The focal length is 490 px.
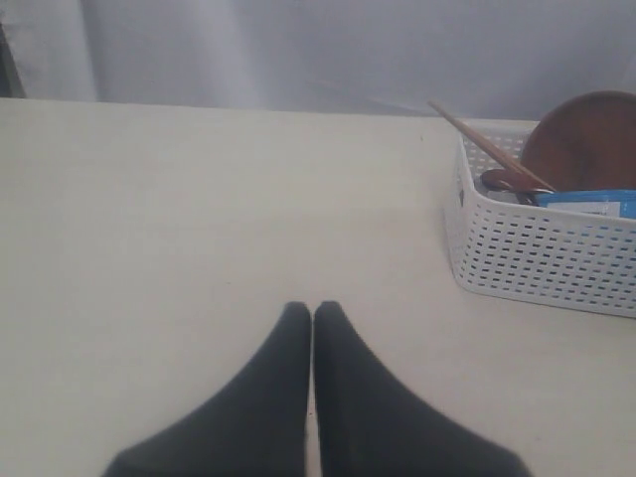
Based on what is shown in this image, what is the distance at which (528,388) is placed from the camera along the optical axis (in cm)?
32.7

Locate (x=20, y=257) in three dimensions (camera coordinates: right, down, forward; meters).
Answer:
(-0.238, 0.033, 0.397)

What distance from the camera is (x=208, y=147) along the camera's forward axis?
569 mm

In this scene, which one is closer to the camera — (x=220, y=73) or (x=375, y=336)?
(x=375, y=336)

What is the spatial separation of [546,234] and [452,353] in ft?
0.358

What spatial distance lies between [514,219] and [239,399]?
1.050 ft

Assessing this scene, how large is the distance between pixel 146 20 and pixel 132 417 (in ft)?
1.790

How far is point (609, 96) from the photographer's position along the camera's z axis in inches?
16.92

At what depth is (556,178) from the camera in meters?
0.451

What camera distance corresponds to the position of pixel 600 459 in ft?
0.950

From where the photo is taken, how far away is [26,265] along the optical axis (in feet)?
1.280

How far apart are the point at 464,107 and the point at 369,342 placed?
20.53 inches

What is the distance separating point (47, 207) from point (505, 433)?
16.48 inches

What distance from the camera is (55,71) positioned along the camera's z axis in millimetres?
682

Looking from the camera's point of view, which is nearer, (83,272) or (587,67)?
(83,272)

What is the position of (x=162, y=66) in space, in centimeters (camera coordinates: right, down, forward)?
(-21.8, -21.3, 69.8)

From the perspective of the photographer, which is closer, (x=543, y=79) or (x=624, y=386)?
(x=624, y=386)

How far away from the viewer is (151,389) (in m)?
0.311

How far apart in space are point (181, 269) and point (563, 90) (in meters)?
0.631

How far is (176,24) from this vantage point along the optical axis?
2.190ft

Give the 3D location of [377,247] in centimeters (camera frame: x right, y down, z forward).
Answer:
(5.5, 2.8, 43.9)
